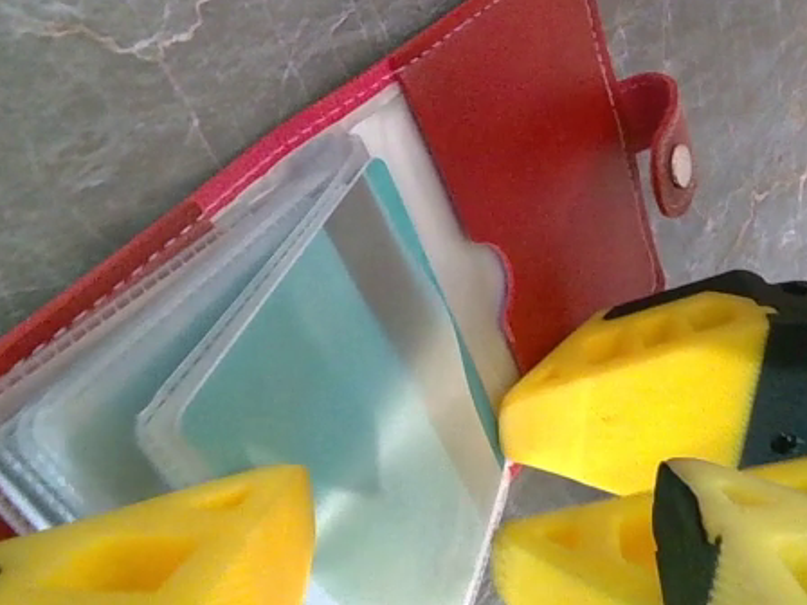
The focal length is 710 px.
Measured sideways from the fingers, the position of the teal-green plastic card at pixel column 305, row 379 is 1.1 inches to the left.
Moving straight along its axis, the tool tip reaches the level of the teal-green plastic card at pixel column 305, row 379 after 0.8 inches.
